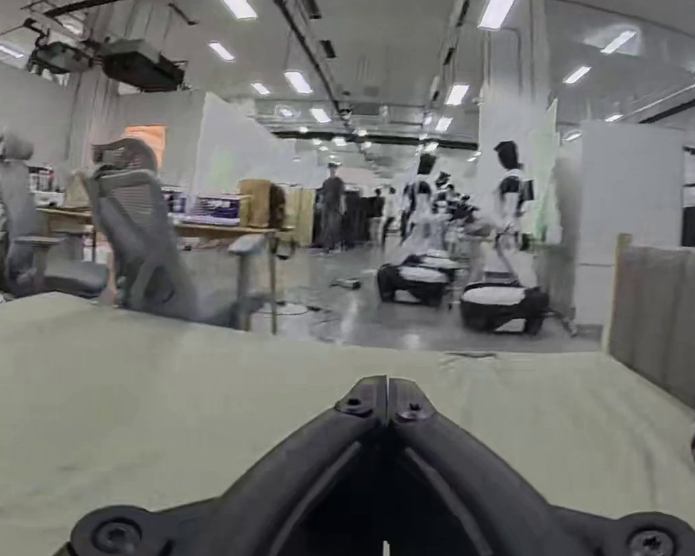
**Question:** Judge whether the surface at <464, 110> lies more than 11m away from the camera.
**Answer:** No.

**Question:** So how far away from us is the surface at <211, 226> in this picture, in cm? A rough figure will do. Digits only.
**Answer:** 195

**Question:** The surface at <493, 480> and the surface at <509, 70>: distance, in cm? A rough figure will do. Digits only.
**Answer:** 660

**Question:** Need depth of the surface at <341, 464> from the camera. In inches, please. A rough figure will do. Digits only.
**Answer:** 3

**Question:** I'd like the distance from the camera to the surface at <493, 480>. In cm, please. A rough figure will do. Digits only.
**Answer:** 7

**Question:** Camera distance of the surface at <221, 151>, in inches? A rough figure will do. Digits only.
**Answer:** 283

